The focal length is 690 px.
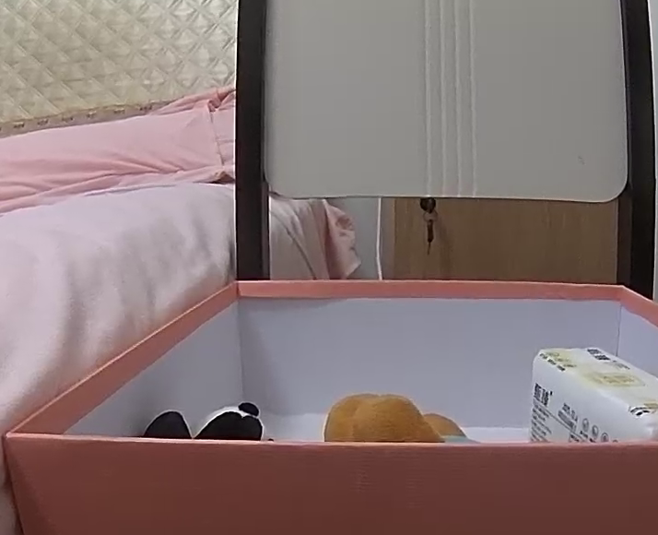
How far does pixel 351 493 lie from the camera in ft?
0.642

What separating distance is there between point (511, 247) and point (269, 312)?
1.903 ft

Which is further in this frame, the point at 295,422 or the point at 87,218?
the point at 295,422

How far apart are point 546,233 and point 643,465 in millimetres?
869

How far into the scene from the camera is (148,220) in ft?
1.694

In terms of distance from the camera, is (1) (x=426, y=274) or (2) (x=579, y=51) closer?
(2) (x=579, y=51)

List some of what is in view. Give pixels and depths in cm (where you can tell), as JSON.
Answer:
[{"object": "panda toy", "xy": [230, 424]}, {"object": "salmon shoe box", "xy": [438, 509], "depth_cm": 19.3}, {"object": "orange plush toy", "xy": [382, 420], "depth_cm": 27.7}, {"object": "tissue pack", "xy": [622, 398], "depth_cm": 32.0}]

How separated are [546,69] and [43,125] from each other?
110.9 centimetres

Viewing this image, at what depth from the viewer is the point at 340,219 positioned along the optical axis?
1316 millimetres

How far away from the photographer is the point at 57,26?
4.341 feet

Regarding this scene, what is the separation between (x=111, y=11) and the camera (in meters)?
1.324

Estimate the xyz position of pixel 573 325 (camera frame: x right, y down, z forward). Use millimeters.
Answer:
(187, 41, 508)

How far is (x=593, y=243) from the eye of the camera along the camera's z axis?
101.0cm

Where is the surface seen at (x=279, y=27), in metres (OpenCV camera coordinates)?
(-0.043, -0.204, 0.560)

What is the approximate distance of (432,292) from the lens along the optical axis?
0.525 m

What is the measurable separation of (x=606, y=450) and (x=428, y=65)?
1.398 feet

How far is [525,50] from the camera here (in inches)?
21.31

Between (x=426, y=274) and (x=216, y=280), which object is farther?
(x=426, y=274)
